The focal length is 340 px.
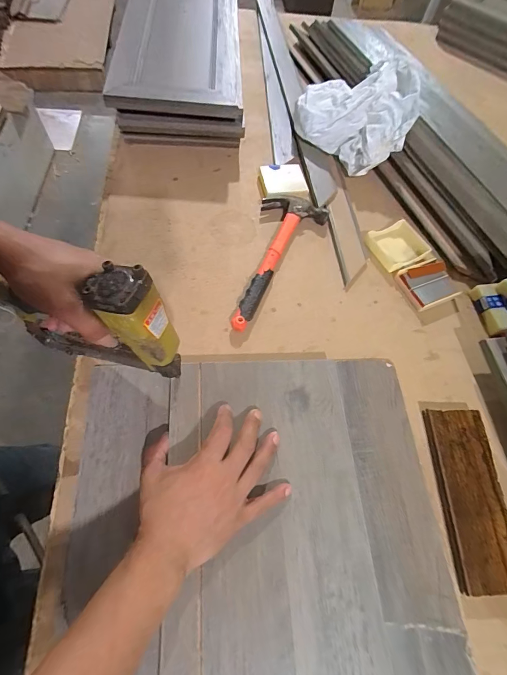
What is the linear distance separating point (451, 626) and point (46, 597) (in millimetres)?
375

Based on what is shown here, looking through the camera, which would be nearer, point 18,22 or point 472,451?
point 472,451

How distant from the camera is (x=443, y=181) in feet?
1.798

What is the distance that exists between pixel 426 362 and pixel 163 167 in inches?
19.98

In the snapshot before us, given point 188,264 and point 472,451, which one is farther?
point 188,264

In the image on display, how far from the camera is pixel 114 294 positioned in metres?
0.256

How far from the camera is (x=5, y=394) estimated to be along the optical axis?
47.07 inches

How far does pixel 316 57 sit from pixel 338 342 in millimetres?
647

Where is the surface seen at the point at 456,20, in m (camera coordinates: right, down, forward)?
(0.480, -0.748, 0.804)

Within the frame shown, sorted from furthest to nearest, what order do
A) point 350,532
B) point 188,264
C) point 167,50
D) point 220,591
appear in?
point 167,50
point 188,264
point 350,532
point 220,591

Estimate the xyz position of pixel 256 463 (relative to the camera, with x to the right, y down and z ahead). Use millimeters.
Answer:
(3, 123, 330)

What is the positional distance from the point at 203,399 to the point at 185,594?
17.6cm

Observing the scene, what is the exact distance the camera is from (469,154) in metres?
0.585

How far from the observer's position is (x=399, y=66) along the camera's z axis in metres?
0.569

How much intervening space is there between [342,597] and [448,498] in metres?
0.153

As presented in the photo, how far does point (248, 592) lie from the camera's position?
1.003ft

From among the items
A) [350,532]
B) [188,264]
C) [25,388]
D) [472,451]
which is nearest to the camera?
[350,532]

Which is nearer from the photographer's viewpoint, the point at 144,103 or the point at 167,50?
the point at 144,103

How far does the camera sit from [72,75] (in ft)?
5.856

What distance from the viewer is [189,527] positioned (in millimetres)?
288

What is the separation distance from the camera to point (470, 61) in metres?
0.815

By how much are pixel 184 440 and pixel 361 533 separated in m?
0.199

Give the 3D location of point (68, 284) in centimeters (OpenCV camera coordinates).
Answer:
(-14.5, -4.2, 26.7)
